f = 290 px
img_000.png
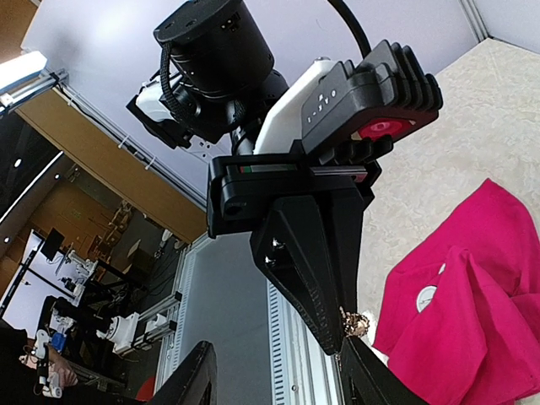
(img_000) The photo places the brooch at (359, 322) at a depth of 0.127 m.
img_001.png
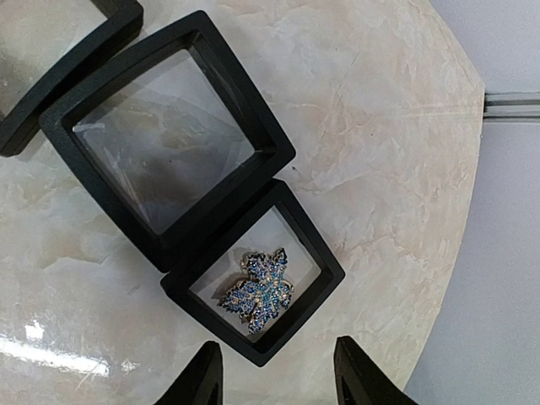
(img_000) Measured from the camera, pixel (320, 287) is 0.128 m away.
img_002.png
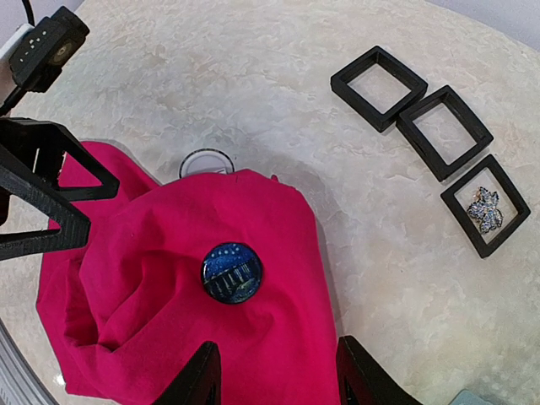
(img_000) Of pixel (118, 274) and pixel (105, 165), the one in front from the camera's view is pixel (105, 165).
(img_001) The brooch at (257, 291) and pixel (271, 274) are 0.011 m apart.
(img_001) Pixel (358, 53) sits 0.150 m from the camera.
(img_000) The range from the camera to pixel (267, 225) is 0.152 m.
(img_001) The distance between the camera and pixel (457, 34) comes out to 0.218 m.
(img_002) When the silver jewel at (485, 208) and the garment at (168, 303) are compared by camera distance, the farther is the silver jewel.
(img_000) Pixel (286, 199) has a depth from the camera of 0.140 m.
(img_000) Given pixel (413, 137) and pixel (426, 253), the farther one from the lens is pixel (413, 137).
